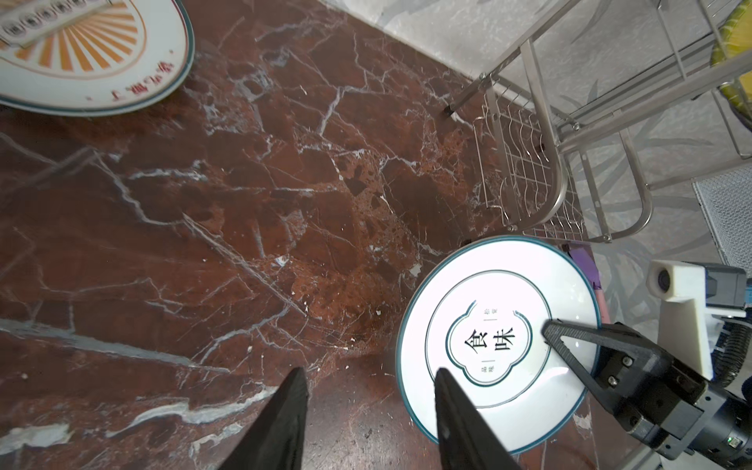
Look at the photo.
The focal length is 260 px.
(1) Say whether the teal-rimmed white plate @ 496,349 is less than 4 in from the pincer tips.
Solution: no
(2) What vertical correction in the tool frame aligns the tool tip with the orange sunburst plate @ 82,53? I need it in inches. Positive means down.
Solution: -4.5
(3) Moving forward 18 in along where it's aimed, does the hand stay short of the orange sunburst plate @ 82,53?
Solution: no
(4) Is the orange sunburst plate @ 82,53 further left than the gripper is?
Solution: yes
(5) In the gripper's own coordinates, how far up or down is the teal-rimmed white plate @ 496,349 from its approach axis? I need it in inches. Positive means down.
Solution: 4.9
